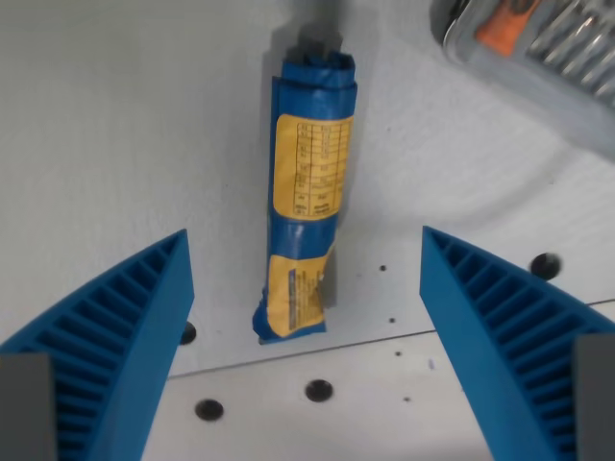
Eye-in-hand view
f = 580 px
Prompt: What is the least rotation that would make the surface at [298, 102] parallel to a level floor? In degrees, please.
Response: 24°

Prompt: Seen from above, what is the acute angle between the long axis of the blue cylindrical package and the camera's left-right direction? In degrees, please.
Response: 85°

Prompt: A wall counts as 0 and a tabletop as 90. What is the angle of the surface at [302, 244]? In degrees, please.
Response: 84°

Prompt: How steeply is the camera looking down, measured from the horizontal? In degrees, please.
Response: 63°

